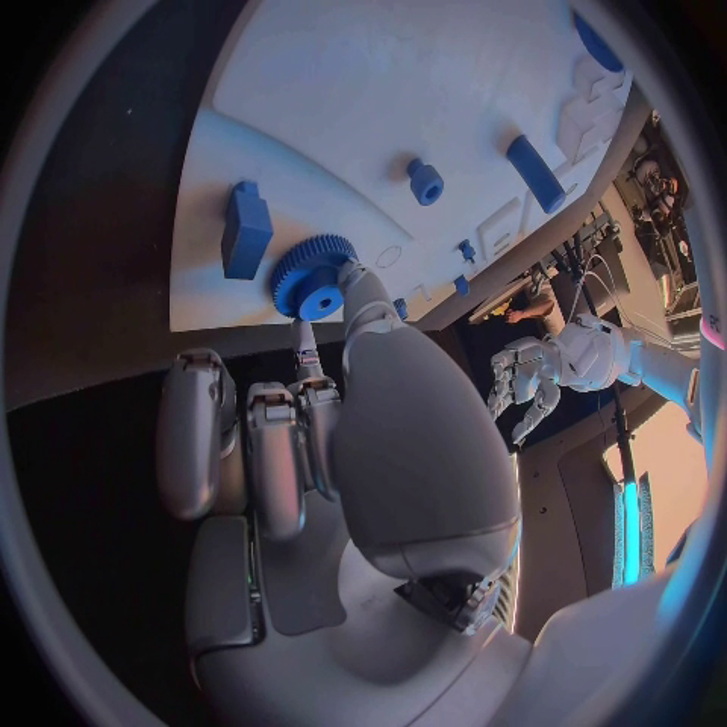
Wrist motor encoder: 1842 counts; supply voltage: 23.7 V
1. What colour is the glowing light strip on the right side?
The light strip is cyan.
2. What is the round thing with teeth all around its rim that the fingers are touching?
It is a gear.
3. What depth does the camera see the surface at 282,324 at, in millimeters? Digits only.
178
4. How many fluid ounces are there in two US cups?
16 fluid ounces
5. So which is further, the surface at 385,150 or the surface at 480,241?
surface at 480,241
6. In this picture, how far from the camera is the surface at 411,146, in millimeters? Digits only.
69
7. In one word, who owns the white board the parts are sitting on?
Unknown.
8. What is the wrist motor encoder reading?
1842 counts
